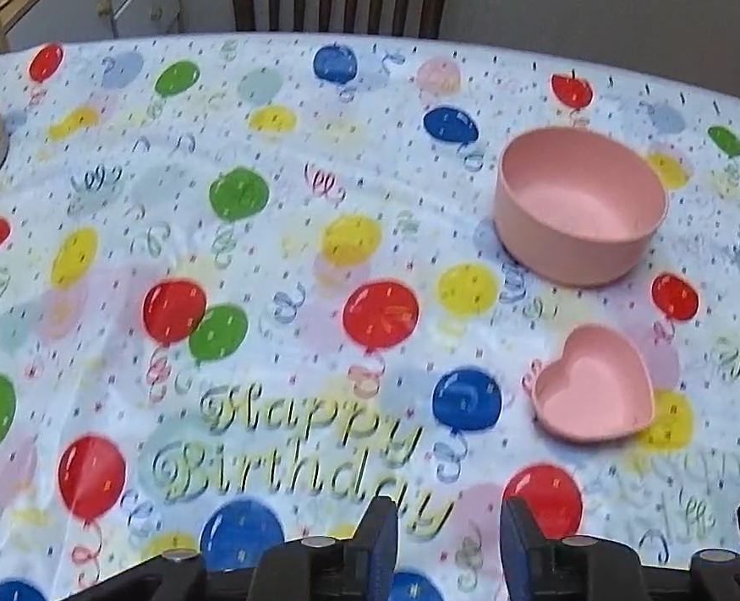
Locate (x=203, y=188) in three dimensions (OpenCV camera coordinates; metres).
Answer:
(-0.119, -0.080, 0.438)

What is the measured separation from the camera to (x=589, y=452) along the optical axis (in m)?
0.318

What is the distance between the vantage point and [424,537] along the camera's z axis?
289 millimetres

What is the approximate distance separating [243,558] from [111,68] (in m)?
0.463

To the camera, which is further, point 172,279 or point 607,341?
point 172,279

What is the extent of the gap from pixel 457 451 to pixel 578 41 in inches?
45.11

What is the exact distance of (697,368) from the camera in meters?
0.354

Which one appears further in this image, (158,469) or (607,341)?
(607,341)

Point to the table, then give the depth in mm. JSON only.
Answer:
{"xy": [286, 219], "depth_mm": 421}

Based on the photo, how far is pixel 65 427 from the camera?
31.8 cm

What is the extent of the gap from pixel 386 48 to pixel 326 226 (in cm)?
23.3

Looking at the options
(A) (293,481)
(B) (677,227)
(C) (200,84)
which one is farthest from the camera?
(C) (200,84)

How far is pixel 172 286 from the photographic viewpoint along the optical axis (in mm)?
383

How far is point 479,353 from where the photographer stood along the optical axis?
35.8 cm

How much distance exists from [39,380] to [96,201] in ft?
0.488

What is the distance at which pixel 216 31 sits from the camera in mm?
1230

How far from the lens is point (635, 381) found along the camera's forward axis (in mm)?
333

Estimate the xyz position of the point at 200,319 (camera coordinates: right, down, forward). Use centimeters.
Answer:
(-10.1, 1.0, 36.8)
